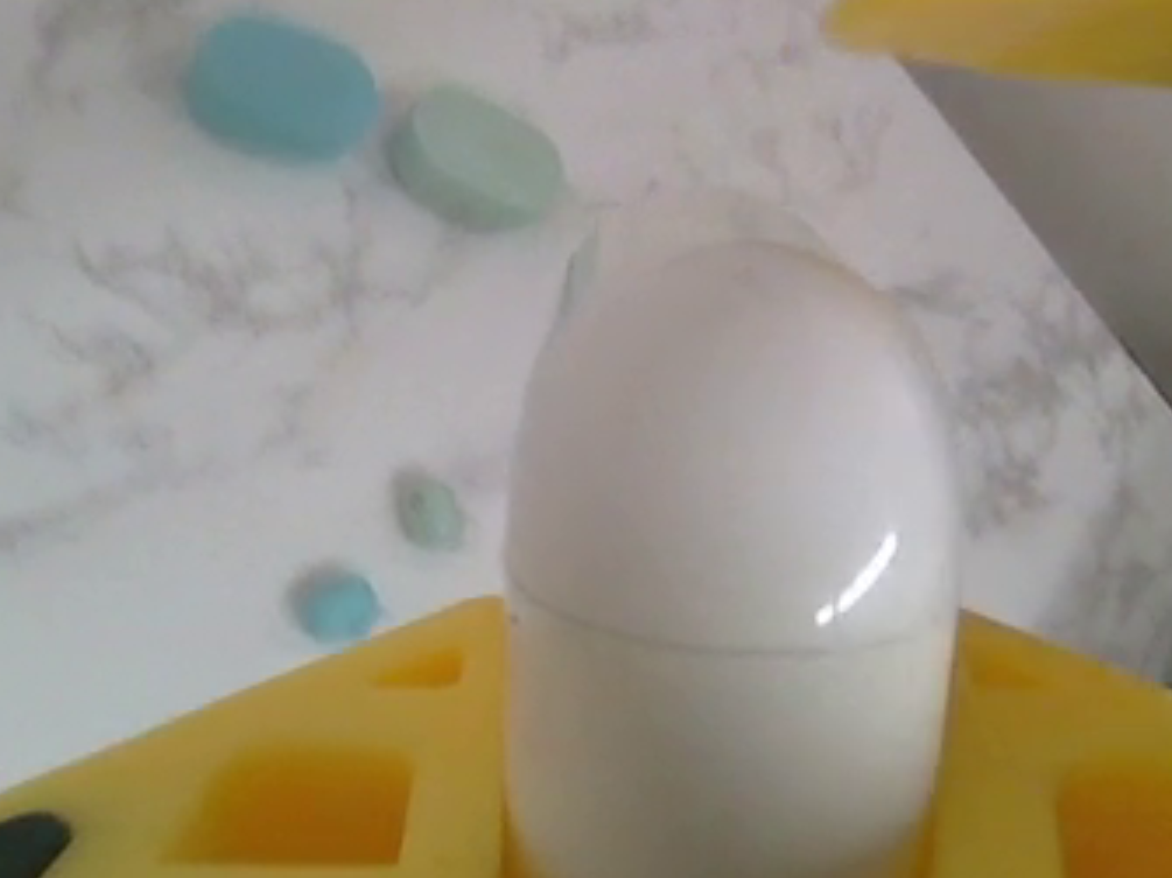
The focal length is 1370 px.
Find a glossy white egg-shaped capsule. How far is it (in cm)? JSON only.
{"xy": [732, 480], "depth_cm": 5.5}
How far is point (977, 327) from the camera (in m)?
0.63
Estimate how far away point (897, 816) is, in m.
0.06
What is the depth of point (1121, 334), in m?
0.77
